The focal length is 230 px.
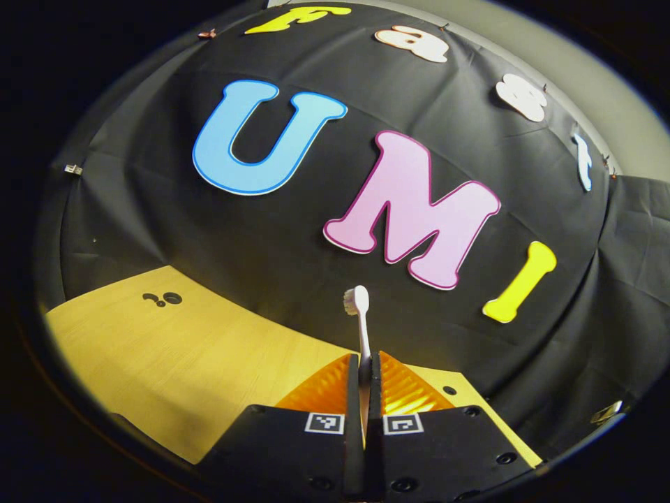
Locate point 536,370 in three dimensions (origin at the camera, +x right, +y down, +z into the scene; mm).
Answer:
(757, 535, 471)

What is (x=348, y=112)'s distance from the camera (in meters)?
0.397

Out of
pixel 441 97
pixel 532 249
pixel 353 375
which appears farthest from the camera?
pixel 532 249

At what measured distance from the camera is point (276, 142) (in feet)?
1.345

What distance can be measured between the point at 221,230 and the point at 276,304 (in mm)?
247

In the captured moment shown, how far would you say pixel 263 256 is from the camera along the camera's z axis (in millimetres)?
500

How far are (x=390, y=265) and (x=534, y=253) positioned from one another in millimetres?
434

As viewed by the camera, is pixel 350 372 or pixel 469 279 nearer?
pixel 350 372

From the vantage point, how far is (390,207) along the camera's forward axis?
17.56 inches

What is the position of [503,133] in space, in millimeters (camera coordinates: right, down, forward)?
(424, -366, 381)

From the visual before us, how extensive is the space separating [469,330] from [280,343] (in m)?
0.518

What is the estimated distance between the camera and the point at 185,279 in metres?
0.565

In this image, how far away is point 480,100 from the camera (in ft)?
1.194

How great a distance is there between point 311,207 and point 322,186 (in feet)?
0.178

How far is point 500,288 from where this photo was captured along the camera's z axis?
0.473 metres

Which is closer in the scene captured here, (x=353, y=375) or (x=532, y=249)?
(x=353, y=375)

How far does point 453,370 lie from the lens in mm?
573

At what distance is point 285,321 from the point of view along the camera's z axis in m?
0.559

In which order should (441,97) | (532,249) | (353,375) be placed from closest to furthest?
(353,375), (441,97), (532,249)

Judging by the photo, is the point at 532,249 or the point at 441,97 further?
the point at 532,249

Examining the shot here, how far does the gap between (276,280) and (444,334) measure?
476mm

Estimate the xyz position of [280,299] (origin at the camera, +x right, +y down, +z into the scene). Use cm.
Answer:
(-13.7, 13.3, 53.5)

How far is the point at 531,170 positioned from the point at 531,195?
8.5 centimetres
